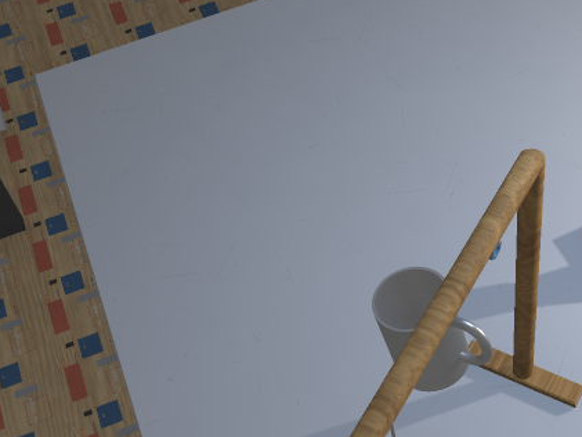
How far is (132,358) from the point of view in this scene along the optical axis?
1.535 metres

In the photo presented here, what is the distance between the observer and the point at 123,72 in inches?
73.77

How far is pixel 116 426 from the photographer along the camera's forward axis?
95.68 inches

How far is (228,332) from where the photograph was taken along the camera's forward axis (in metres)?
1.536

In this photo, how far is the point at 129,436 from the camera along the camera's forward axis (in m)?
2.411

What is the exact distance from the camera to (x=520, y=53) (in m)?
1.771

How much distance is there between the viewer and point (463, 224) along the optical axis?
5.203ft

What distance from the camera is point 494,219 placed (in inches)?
40.40
